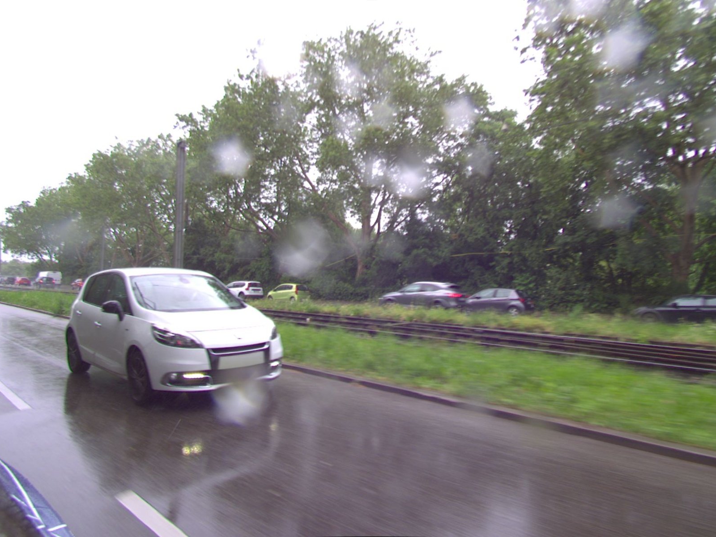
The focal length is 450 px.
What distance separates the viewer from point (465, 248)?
98.7ft

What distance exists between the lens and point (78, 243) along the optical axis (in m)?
75.8

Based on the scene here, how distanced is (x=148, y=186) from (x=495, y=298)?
44755 mm

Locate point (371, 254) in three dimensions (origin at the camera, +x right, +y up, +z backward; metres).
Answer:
(1.02, 1.02, -33.08)

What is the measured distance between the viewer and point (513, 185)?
28248 millimetres

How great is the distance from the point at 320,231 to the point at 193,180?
11.1 metres

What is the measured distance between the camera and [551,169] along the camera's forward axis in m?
23.2

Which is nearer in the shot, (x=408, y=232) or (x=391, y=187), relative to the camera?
(x=391, y=187)

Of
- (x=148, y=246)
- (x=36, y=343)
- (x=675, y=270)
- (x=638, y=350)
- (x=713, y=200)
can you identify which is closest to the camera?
(x=638, y=350)

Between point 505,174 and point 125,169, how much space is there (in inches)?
1741

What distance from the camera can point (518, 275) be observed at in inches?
1063

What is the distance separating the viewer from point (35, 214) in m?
77.2

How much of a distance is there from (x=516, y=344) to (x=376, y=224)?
2705 cm

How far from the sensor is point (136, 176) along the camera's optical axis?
5567cm

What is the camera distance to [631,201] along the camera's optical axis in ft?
83.1

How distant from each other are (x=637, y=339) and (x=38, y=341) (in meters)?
14.7

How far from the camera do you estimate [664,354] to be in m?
9.14

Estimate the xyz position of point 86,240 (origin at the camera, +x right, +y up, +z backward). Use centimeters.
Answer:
(-4183, 428, -7054)

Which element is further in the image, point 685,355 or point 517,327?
point 517,327

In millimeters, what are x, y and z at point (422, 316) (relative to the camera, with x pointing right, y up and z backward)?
(2382, -1718, -16371)

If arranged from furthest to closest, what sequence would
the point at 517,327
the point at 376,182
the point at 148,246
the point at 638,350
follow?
1. the point at 148,246
2. the point at 376,182
3. the point at 517,327
4. the point at 638,350

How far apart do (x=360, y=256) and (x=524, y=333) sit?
995 inches
